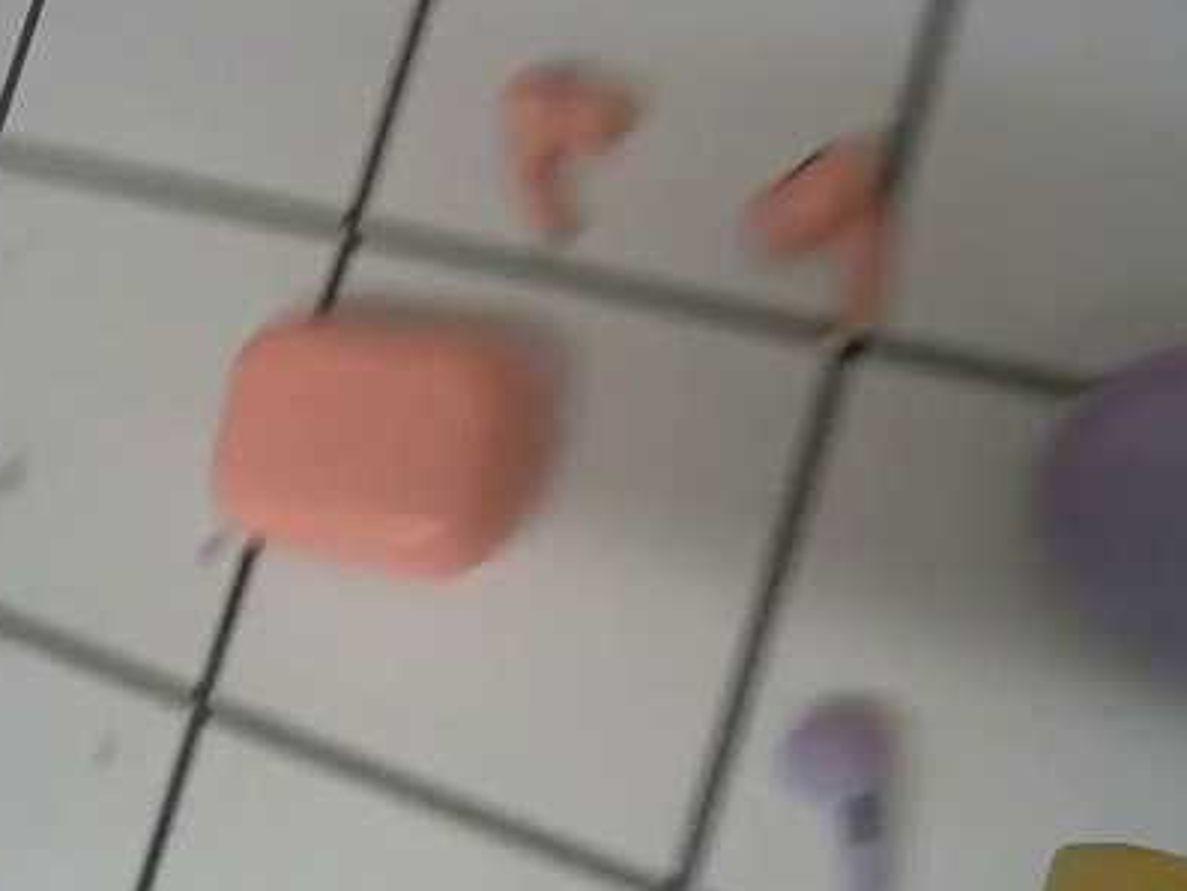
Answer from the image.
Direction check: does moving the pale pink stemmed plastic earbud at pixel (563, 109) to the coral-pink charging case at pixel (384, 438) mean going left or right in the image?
Left.
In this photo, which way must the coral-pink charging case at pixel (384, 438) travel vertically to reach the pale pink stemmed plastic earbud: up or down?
Up.
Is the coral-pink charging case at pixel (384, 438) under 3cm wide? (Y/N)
N.
